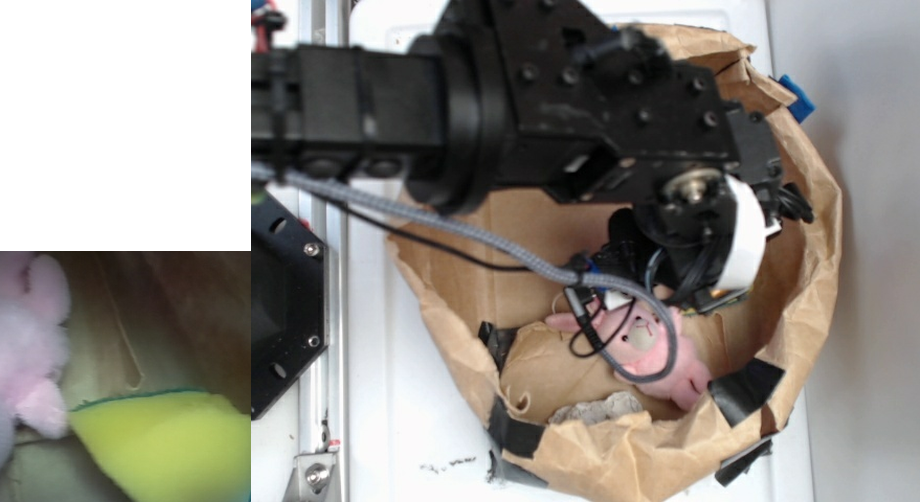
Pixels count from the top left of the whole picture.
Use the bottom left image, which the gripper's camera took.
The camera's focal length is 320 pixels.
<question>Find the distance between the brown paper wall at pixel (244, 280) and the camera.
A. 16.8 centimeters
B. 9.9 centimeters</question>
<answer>B</answer>
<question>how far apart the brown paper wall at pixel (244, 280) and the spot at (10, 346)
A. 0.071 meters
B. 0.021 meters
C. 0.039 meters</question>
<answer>A</answer>
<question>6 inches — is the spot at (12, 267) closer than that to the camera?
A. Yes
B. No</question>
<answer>A</answer>
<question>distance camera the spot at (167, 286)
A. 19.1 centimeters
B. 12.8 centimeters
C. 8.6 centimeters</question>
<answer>B</answer>
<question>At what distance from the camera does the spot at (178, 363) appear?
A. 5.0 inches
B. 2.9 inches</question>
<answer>A</answer>
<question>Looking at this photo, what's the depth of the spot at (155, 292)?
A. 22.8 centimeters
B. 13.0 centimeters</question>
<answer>B</answer>
